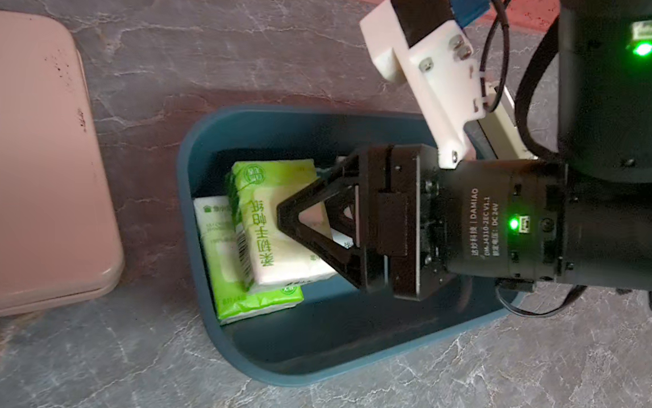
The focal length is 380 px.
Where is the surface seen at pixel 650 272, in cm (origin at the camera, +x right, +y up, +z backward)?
(12.3, -2.4, -12.4)

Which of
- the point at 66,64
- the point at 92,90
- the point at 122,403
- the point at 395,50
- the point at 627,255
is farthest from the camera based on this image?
the point at 92,90

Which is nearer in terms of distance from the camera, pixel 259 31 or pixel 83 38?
pixel 83 38

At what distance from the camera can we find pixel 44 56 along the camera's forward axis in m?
0.272

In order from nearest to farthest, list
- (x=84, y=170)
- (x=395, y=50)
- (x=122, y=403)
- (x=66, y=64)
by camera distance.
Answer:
(x=395, y=50) → (x=122, y=403) → (x=84, y=170) → (x=66, y=64)

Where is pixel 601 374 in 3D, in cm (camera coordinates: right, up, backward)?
(29.5, -17.1, -34.9)

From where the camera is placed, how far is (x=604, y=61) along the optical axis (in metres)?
0.106

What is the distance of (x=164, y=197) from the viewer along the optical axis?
287 mm

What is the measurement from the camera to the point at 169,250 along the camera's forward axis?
273 mm

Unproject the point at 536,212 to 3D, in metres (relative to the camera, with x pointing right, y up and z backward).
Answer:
(0.089, -0.003, -0.150)

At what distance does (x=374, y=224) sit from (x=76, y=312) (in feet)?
0.592

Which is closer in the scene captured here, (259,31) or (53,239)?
(53,239)

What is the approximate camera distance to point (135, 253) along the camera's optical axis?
10.47 inches

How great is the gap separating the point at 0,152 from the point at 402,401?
27.8 cm

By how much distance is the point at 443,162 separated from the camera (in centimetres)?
18.6

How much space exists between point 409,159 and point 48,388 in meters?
0.218

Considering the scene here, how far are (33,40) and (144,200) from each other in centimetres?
10.0

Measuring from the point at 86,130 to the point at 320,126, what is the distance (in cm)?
13.8

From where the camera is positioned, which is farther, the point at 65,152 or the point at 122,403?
the point at 65,152

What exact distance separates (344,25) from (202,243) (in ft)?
0.920

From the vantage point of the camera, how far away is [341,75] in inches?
15.64

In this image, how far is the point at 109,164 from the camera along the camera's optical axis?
0.937 ft

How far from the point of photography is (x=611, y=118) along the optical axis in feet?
0.363
